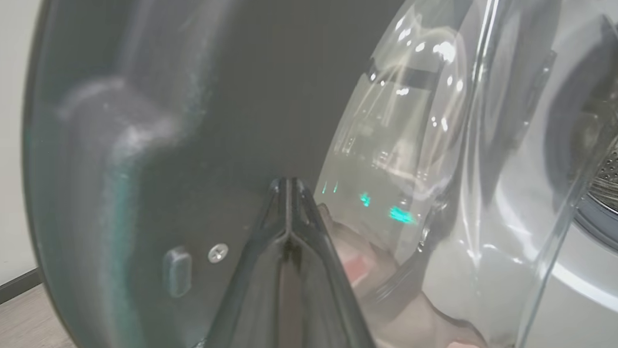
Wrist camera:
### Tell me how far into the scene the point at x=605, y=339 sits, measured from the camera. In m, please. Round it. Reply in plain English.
0.43 meters or so.

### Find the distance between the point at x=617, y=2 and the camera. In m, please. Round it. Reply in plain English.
That's 0.28 meters.

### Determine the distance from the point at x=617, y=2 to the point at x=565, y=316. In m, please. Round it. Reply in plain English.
Roughly 0.44 meters in a straight line.

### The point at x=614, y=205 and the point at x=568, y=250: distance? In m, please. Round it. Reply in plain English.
It's about 0.09 meters.

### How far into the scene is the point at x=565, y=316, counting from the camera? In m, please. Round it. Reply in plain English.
Looks like 0.46 meters.

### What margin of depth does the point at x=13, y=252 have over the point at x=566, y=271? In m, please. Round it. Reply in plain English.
0.20 meters.

